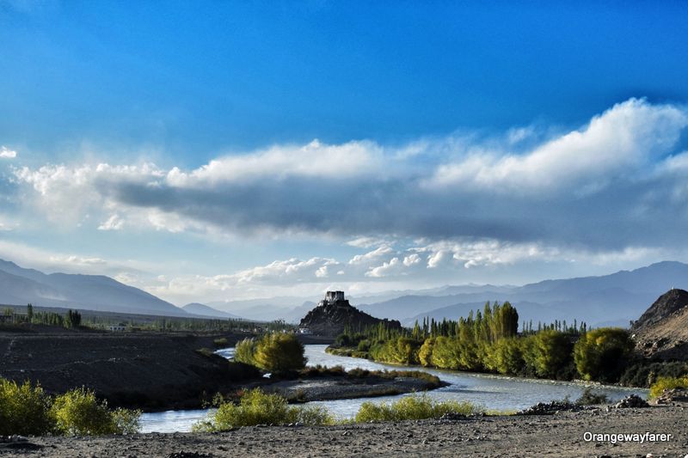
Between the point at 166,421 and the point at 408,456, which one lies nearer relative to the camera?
the point at 408,456

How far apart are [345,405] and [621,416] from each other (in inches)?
1411

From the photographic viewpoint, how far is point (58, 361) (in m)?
70.6

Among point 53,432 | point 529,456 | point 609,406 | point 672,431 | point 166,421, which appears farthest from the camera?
point 166,421

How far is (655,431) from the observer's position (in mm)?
22047

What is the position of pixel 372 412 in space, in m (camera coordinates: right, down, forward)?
(1.53, 9.73, 32.44)

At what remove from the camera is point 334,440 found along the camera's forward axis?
870 inches

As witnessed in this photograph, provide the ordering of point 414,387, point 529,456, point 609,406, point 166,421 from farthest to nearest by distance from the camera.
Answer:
point 414,387 > point 166,421 > point 609,406 > point 529,456

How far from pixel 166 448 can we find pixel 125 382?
4817 cm

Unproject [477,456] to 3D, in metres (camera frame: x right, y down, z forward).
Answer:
(3.86, 6.57, 17.62)

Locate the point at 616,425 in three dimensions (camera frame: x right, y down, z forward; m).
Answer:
(10.90, 7.89, 24.47)

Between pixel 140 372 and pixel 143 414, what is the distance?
54.9 ft

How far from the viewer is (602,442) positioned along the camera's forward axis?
20.2m

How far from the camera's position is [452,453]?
61.3 ft

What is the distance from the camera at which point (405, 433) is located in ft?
77.3

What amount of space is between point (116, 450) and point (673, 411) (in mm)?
25009

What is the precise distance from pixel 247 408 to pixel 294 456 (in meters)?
12.0

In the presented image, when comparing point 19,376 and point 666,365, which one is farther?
point 666,365

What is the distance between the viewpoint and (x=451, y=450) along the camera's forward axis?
1923 cm

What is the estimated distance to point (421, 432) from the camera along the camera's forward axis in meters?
23.8

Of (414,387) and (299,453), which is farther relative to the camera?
(414,387)

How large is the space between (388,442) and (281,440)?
399cm

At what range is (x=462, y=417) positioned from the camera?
29.4 metres
